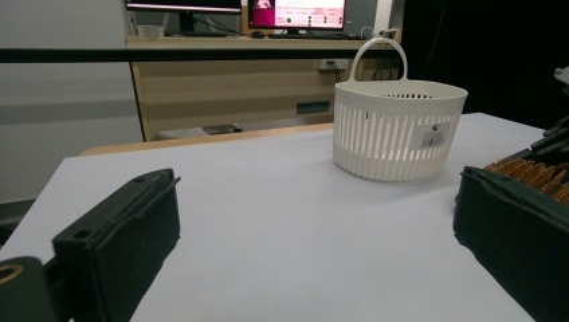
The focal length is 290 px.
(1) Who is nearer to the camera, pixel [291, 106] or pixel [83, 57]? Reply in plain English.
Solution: It's pixel [83, 57].
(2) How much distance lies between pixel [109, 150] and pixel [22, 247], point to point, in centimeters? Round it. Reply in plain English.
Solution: Looks like 26 cm.
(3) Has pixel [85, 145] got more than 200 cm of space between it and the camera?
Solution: no
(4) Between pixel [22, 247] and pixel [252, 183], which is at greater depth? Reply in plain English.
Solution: Pixel [252, 183] lies farther out.
